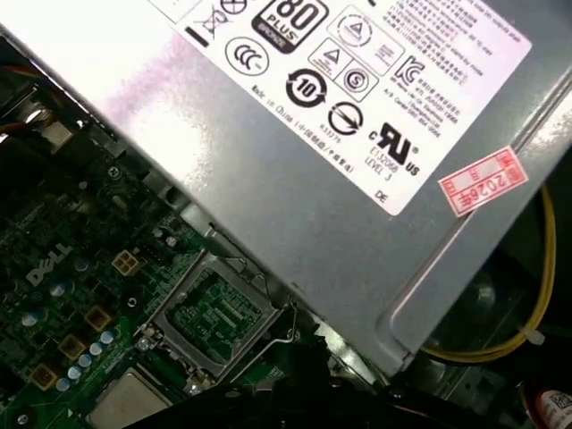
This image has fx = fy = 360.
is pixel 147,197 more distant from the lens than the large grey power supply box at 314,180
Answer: yes
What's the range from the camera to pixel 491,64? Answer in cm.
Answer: 6.2 cm
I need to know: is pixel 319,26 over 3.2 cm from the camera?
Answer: yes
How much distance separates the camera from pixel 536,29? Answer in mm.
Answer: 64 mm
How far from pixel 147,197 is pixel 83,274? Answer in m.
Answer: 0.052 m
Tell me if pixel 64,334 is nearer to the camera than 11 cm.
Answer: no
